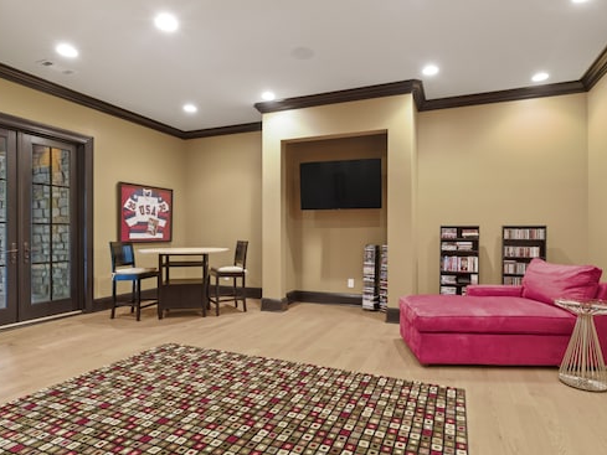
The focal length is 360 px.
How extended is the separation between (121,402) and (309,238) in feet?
12.6

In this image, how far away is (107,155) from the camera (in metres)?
5.40

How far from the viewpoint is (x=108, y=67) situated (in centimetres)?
420

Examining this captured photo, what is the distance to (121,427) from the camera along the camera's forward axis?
207 cm

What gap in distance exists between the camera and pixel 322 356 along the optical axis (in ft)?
10.7

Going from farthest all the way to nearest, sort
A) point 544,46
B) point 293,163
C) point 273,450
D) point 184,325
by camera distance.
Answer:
1. point 293,163
2. point 184,325
3. point 544,46
4. point 273,450

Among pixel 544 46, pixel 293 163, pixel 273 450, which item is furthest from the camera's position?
pixel 293 163

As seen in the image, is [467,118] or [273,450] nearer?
[273,450]

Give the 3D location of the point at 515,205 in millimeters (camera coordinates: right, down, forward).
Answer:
(2829, -295, 4612)

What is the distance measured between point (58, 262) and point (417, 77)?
5.19 metres

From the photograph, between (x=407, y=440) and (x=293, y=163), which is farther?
(x=293, y=163)

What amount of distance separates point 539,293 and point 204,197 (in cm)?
542

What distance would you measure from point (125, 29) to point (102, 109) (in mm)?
2268

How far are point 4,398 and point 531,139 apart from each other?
19.3 ft

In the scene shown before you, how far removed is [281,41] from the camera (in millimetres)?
3571

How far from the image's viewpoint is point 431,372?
112 inches

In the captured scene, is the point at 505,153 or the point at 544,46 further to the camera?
the point at 505,153

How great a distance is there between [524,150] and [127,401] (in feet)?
16.8

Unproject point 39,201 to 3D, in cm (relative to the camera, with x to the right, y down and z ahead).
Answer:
(-332, -32, 467)

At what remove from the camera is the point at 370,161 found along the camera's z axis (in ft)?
17.1

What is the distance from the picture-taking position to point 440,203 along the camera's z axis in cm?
500

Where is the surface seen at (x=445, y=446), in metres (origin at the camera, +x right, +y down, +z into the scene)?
(0.74, 1.15, 1.80)

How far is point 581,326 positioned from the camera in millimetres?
2628
